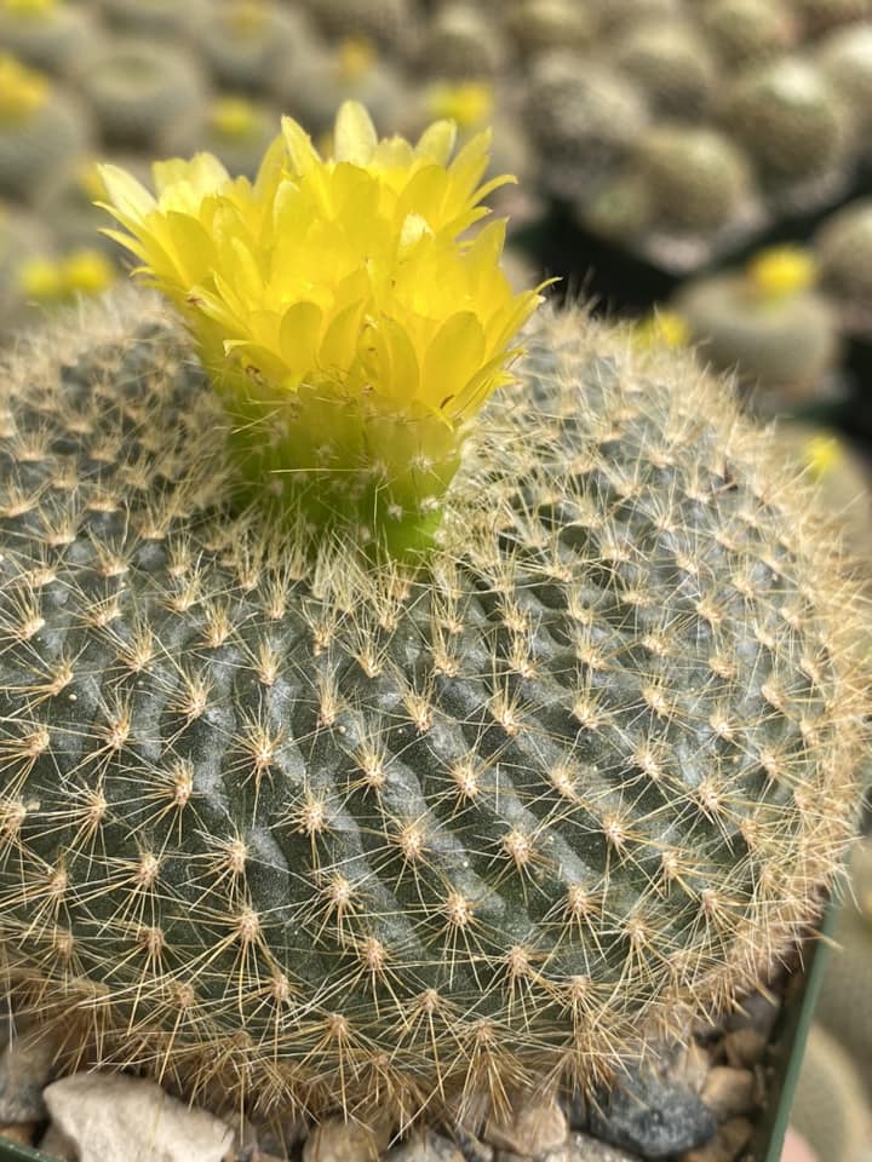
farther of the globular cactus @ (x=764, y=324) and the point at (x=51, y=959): globular cactus @ (x=764, y=324)
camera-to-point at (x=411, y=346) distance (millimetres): 266
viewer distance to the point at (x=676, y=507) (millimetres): 297
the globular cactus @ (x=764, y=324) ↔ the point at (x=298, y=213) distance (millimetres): 314
